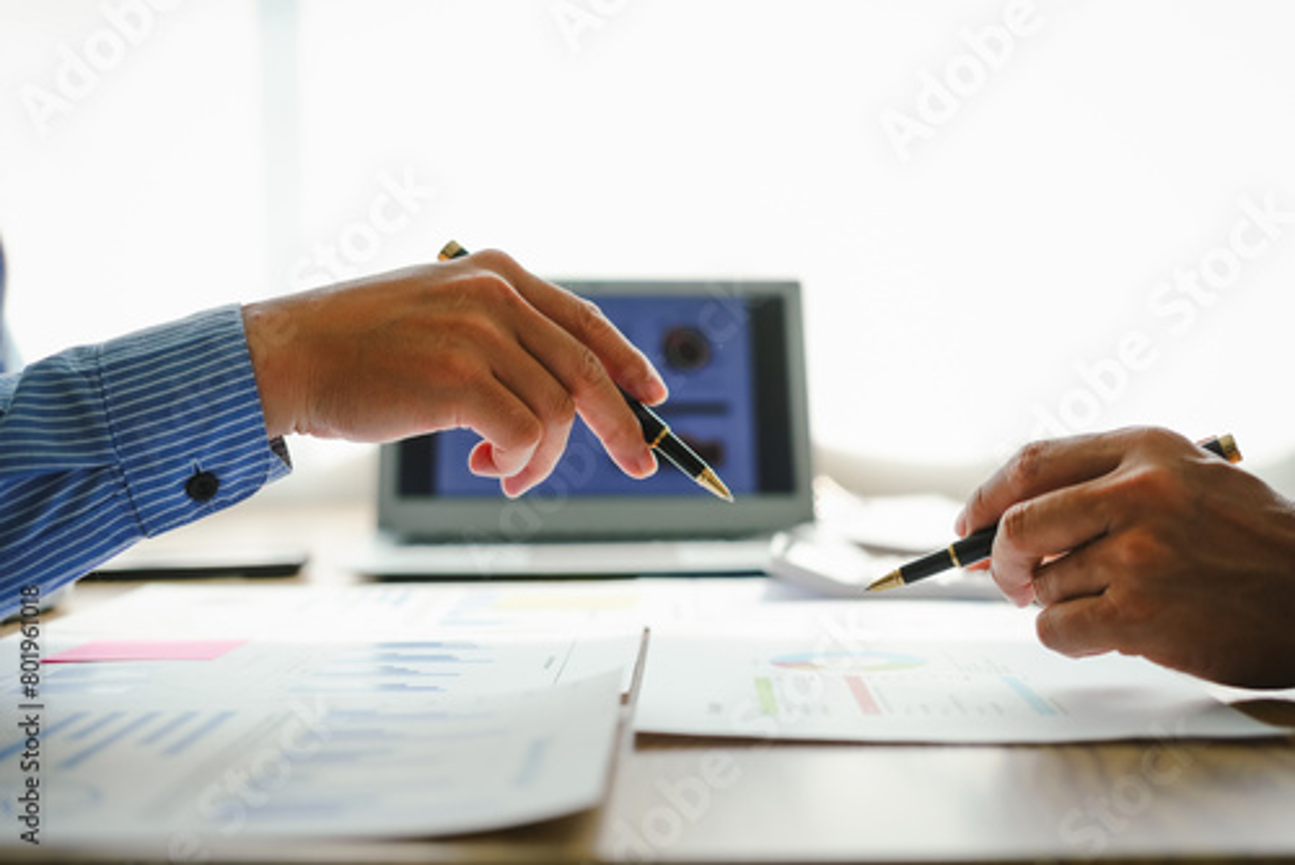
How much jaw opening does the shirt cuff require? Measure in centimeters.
7.9 cm
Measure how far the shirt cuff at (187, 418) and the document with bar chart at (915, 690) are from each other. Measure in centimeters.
30.4 cm
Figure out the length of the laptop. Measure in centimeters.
33.7 cm
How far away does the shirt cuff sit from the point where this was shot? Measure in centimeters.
49.2 cm
